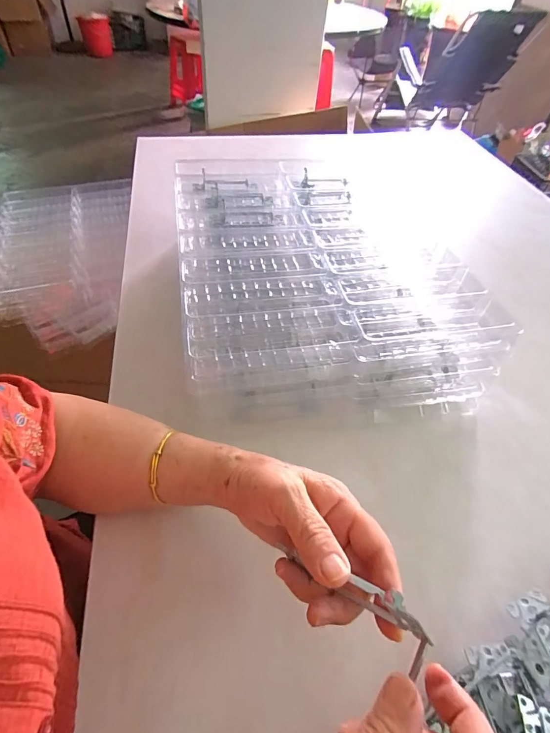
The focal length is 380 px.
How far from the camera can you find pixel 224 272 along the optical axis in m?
0.463

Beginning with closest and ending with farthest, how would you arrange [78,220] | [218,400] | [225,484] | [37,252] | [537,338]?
[225,484] < [218,400] < [537,338] < [37,252] < [78,220]

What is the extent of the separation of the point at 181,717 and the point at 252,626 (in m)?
0.074

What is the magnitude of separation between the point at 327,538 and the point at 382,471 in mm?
184

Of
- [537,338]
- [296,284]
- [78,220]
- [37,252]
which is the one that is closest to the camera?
[296,284]

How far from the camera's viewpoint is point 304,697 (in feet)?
0.952

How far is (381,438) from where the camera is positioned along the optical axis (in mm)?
431

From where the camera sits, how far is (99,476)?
34.0 cm

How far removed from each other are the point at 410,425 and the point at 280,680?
272mm

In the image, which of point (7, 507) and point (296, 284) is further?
point (296, 284)

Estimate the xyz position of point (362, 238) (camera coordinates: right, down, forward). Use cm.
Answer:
(12.3, -18.2, 53.0)

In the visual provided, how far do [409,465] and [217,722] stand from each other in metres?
0.277

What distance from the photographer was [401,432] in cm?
43.8

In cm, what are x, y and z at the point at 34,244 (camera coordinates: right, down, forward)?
(-54.2, -27.6, 81.8)

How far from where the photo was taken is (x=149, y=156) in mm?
886

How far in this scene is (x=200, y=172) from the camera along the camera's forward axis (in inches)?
22.69

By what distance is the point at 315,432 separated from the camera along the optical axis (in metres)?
0.429

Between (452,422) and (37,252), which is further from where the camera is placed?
(37,252)

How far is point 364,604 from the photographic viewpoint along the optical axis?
0.826 feet

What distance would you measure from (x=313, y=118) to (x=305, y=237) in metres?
1.477

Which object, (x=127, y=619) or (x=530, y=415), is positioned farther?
(x=530, y=415)

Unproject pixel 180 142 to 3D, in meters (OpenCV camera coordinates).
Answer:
(-0.241, -0.567, 0.927)

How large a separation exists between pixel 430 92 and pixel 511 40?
511mm
